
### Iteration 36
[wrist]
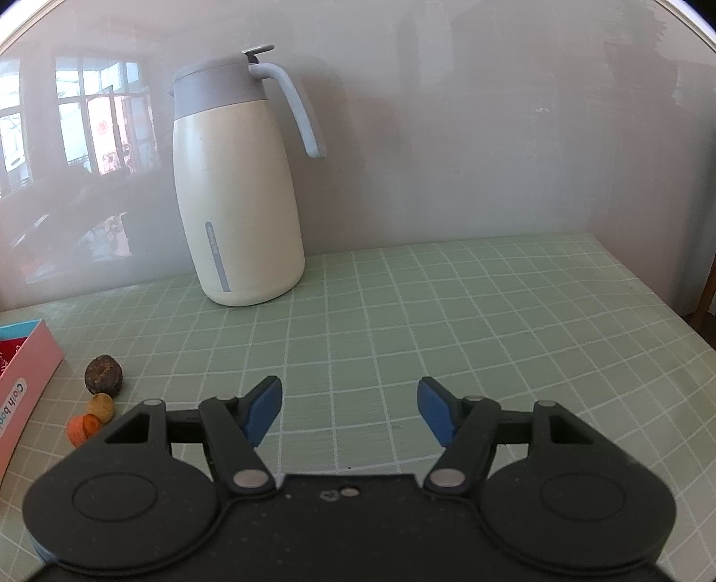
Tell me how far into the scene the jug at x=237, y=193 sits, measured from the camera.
About 0.291 m.

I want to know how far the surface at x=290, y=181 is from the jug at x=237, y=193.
The distance is about 0.066 m.

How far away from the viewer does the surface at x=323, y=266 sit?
0.415 m or so.


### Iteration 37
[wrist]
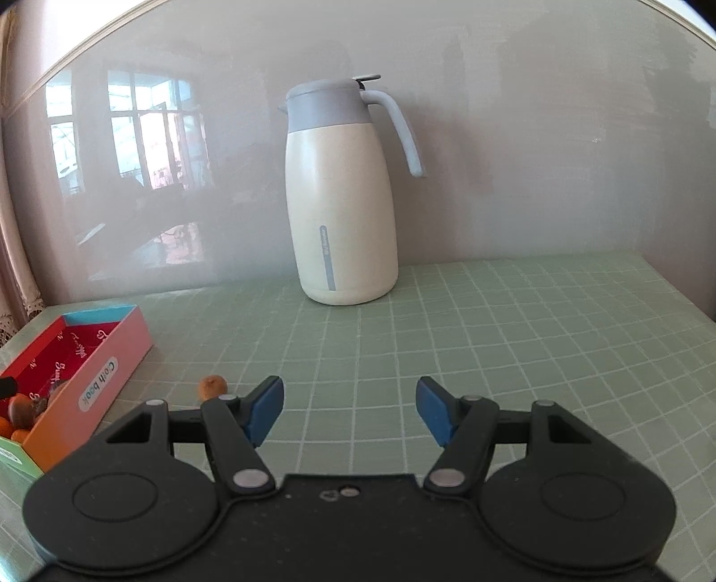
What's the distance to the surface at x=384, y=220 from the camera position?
0.375 m, roughly.

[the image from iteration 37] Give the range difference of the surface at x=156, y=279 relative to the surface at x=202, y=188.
0.081 m.

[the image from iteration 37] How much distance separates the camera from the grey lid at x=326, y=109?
Close to 0.313 m.

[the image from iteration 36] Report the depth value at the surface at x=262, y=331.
Depth: 0.316 m.

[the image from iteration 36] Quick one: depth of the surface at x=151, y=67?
That's 0.303 m.

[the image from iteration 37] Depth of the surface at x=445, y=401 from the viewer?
The camera is 0.099 m from the surface at x=445, y=401.

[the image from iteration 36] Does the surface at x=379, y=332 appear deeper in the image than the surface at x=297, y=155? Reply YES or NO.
NO

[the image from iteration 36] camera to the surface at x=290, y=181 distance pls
0.335 m or so.

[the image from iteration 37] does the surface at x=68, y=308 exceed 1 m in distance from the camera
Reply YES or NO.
NO

